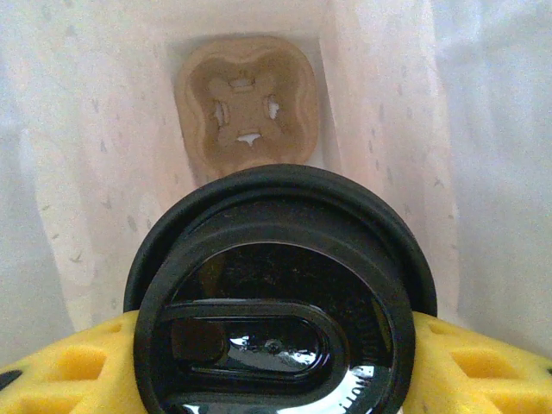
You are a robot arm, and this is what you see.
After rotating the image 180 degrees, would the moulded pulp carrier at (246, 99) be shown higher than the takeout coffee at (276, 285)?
No.
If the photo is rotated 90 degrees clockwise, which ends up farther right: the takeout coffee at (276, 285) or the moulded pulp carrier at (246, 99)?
The moulded pulp carrier.
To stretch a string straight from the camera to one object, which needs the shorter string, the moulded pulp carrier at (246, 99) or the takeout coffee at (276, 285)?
The takeout coffee.
